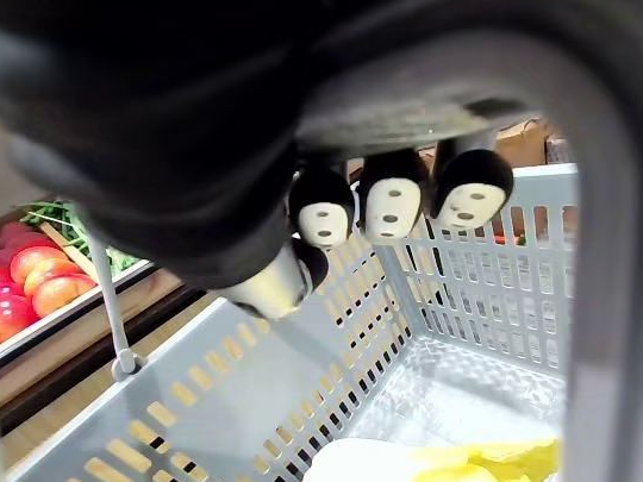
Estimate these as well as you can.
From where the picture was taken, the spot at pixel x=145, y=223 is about 0.061 metres away.
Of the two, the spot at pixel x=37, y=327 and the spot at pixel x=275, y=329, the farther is the spot at pixel x=37, y=327.
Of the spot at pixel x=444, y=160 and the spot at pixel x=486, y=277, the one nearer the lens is the spot at pixel x=444, y=160.
